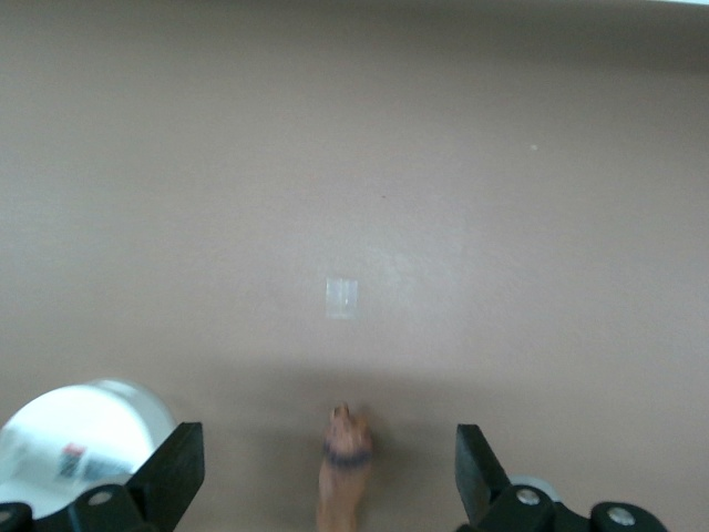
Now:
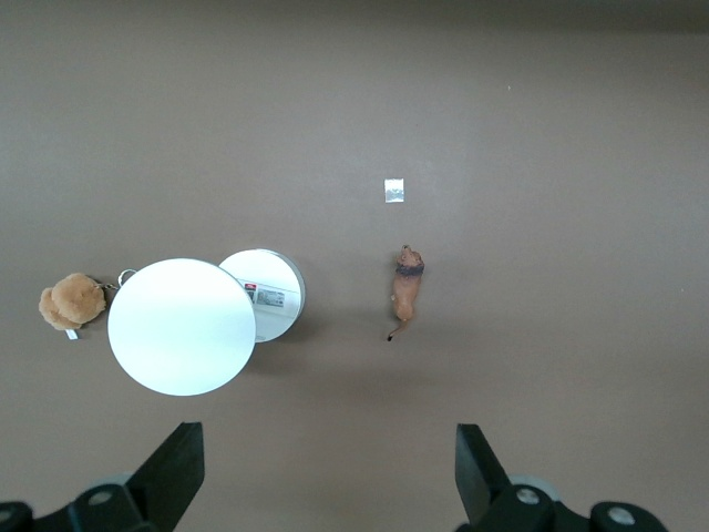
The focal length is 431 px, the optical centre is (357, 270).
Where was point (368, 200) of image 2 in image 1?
[298, 311]
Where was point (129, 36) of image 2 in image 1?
out of view
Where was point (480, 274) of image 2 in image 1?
hidden
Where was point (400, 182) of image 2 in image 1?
[352, 285]
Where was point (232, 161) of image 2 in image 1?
[88, 234]
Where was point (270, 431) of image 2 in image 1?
out of view
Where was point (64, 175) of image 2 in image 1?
out of view
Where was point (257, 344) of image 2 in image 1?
out of view
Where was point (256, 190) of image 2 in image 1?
[119, 281]
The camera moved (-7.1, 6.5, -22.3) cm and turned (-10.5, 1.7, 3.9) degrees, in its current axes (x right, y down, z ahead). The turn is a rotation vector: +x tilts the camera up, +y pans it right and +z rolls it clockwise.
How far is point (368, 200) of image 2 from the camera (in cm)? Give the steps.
Same point in image 1: (298, 311)
Lens distortion: small
With the camera's turn undone = (298, 311) rotated by (10.5, -1.7, -3.9) degrees = (285, 236)
Shift in x = 285 - 368 = -83 px
Pixels from centre = 285 - 357 = -72 px
Depth = (focal length * move right - pixels from centre * move ahead) / shift = (431 * (-7.1) - (-72) * (-22.3)) / (-83) = (-3060.1 - 1605.6) / (-83) = -4665.7 / (-83) = 56.2 cm
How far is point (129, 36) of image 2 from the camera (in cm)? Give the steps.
Same point in image 1: out of view, so can't triangulate
Depth ~ 54.3 cm
